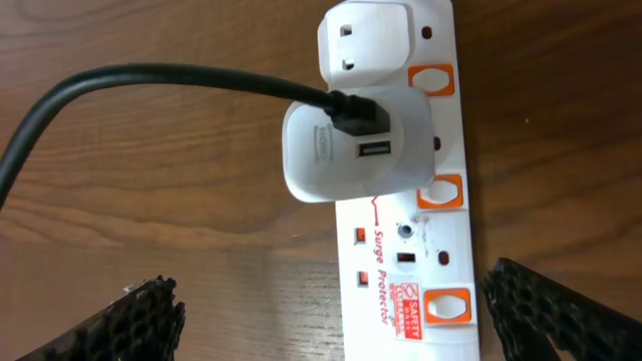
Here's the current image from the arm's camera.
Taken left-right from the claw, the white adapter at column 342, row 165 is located 1 cm right.
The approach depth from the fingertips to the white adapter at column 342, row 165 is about 6 cm.
